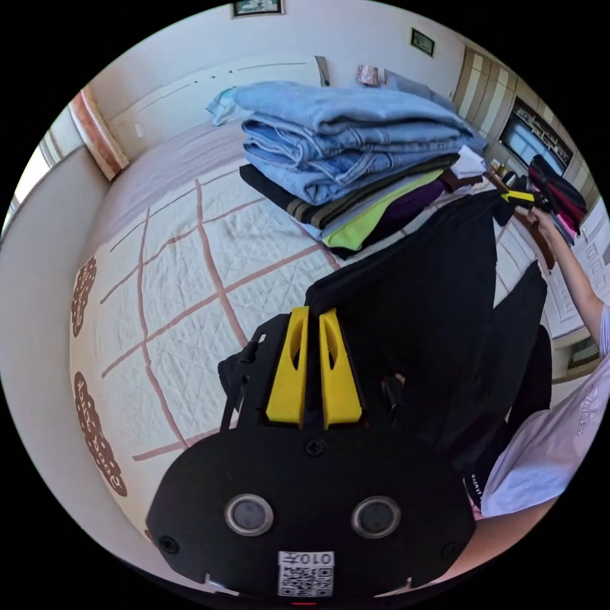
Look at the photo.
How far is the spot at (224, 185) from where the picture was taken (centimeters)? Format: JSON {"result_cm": 39.1}
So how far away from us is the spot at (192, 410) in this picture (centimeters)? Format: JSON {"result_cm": 21.5}
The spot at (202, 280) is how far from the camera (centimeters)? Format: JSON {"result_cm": 29.1}
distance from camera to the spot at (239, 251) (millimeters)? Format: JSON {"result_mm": 311}
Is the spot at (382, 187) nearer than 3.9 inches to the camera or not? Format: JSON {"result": false}
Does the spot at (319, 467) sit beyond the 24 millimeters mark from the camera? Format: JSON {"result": true}
